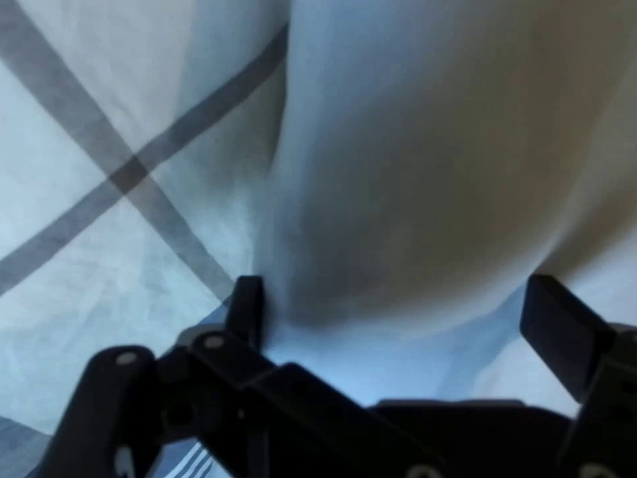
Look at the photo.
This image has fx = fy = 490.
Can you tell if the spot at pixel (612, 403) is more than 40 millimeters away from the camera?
yes
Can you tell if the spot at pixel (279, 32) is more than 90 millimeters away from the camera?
yes
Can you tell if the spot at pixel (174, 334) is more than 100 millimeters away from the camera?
yes
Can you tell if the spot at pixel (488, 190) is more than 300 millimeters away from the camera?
no
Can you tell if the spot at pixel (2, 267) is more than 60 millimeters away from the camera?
yes
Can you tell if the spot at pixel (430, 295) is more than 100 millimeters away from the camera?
yes
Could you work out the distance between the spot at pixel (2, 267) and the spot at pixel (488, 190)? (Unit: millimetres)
127 millimeters
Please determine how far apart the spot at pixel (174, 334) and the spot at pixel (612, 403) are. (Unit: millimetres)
144 millimeters
